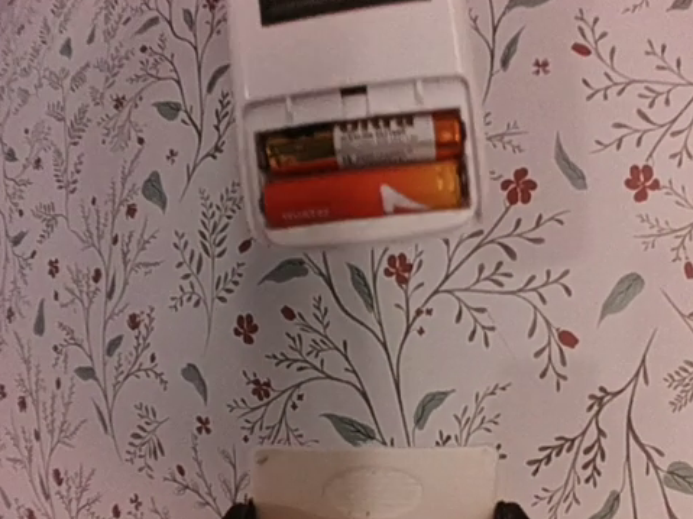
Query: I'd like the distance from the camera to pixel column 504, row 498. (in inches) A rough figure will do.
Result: Close to 8 in.
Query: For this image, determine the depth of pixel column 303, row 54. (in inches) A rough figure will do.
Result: About 4 in from the camera.
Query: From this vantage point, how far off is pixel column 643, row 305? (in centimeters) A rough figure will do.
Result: That's 20 cm.
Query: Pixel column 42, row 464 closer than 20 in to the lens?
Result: yes
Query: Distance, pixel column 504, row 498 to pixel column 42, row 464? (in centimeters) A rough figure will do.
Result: About 36 cm.
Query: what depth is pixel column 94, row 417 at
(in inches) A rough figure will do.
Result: That's 13 in.
